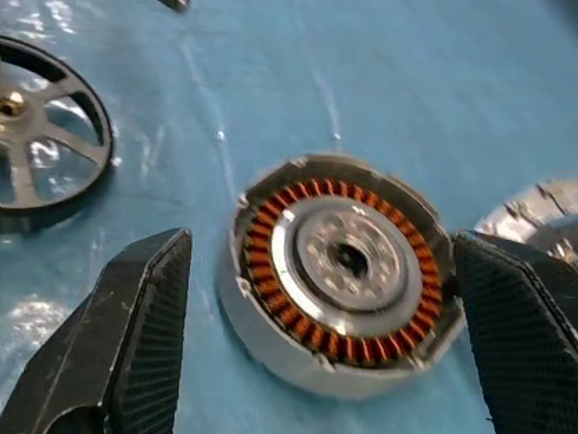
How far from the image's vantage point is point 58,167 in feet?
0.70

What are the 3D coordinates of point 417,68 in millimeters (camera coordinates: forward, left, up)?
(351, -82, 94)

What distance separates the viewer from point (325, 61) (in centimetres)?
32.2

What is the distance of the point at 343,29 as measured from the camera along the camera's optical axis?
0.35m

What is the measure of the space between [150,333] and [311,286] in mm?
116

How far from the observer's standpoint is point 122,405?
64 millimetres

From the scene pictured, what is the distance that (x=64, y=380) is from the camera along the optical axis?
6.3 cm

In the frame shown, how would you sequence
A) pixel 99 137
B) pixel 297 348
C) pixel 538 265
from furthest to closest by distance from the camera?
pixel 99 137
pixel 297 348
pixel 538 265

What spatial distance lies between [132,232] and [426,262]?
0.11 metres

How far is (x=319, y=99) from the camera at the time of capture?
11.80 inches

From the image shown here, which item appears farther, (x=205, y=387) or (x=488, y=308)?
(x=205, y=387)

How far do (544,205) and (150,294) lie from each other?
0.654 ft

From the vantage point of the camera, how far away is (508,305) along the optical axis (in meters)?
0.09

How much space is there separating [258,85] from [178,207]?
95 millimetres

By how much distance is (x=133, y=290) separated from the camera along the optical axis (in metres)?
0.08

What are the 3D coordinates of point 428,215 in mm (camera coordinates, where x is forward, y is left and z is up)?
(218, -54, 1)

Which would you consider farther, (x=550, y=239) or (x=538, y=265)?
(x=550, y=239)

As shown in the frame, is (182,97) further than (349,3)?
No

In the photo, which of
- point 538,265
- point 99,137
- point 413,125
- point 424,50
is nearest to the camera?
point 538,265

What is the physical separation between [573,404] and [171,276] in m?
0.06

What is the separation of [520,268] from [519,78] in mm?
341

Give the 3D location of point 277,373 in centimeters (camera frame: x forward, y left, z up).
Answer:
(19.2, 0.4, -5.4)

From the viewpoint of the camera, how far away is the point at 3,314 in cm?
17.7
